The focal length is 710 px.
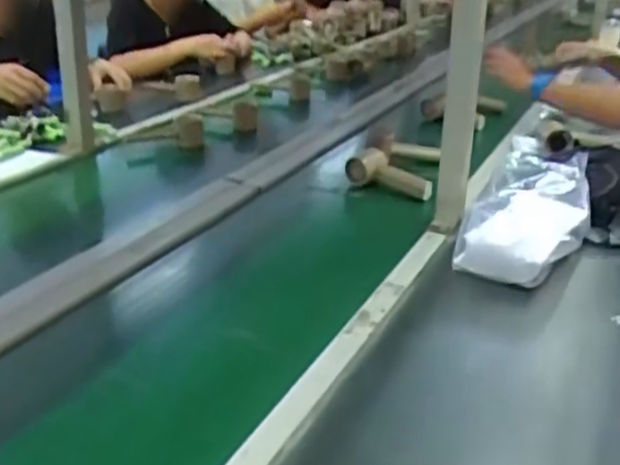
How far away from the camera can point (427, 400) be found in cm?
74.3

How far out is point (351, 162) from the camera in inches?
45.11

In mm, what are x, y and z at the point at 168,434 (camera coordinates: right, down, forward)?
(-166, 237, 832)

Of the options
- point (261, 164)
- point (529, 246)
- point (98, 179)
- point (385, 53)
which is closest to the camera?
point (529, 246)

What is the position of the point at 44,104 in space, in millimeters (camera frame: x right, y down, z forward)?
(-493, -238, 1310)

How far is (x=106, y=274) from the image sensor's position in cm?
102.2

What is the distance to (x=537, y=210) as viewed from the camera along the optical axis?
1.004 meters

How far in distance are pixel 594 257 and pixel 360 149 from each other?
1.313 ft

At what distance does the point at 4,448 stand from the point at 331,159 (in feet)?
2.333

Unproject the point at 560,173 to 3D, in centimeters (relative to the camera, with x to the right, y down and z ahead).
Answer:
(37.4, -8.8, 106.1)

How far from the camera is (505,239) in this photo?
92.6 cm

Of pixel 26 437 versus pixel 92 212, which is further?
pixel 92 212

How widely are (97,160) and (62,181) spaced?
0.079 m

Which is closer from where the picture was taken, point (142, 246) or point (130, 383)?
point (130, 383)

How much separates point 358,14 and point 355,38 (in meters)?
0.102

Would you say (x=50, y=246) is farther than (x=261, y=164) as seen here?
No

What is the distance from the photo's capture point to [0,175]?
47.86 inches

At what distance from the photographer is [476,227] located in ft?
3.045

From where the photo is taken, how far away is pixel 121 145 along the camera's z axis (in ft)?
4.220

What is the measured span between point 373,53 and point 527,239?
1.094 metres

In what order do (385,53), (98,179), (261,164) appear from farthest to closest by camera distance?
(385,53)
(261,164)
(98,179)

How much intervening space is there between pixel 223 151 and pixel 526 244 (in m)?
0.645

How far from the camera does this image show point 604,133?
152.5cm
